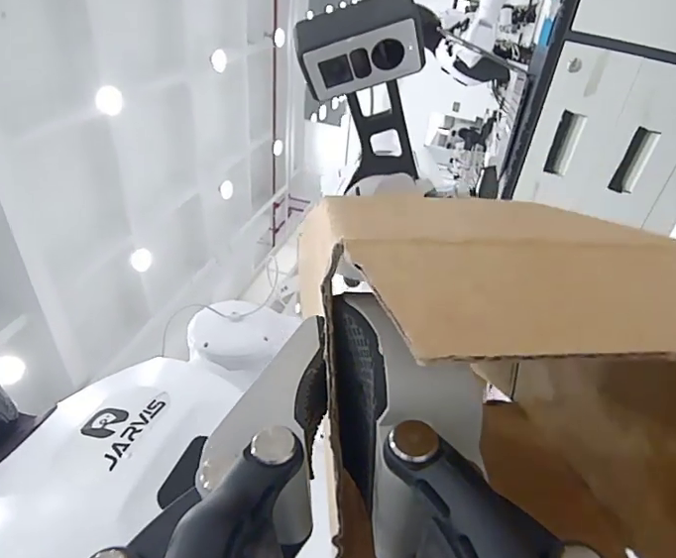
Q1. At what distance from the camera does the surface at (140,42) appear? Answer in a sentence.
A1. It's roughly 4.40 meters from the lens.

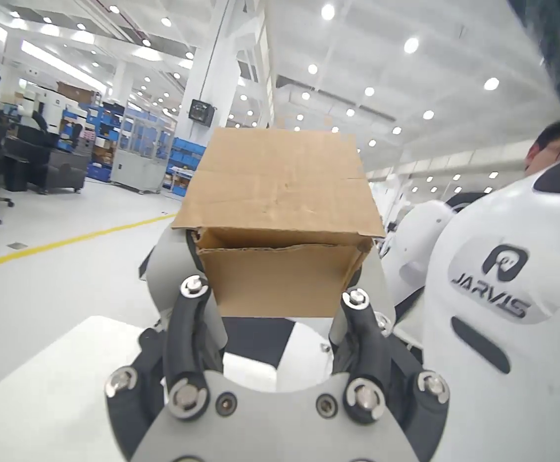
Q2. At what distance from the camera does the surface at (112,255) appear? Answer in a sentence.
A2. It's roughly 2.40 meters from the lens.

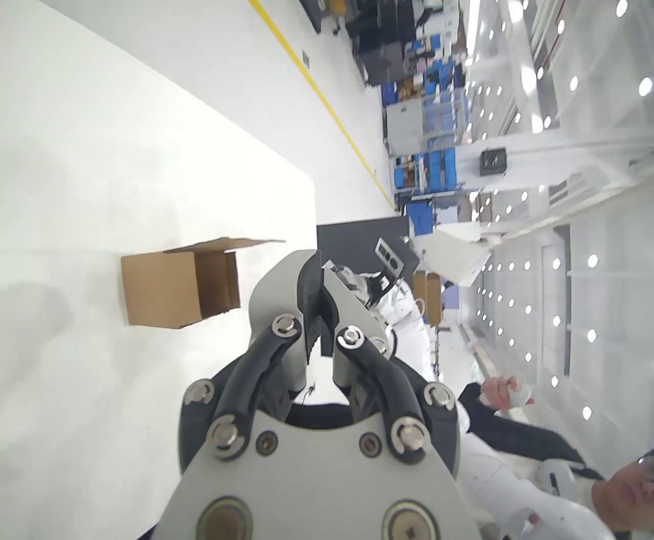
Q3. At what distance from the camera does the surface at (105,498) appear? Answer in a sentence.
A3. It's roughly 0.23 meters from the lens.

